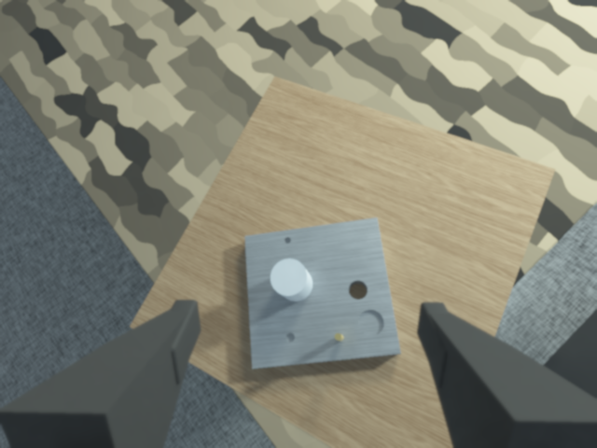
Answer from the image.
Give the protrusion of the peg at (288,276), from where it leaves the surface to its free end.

54mm

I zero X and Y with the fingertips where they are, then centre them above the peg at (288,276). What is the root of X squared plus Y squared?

87mm

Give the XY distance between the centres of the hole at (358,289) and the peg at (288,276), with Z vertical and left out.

77mm

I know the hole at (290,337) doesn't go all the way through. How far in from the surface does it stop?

5mm

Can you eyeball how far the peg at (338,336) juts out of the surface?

58mm

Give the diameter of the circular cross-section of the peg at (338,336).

7mm

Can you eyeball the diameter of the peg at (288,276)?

42mm

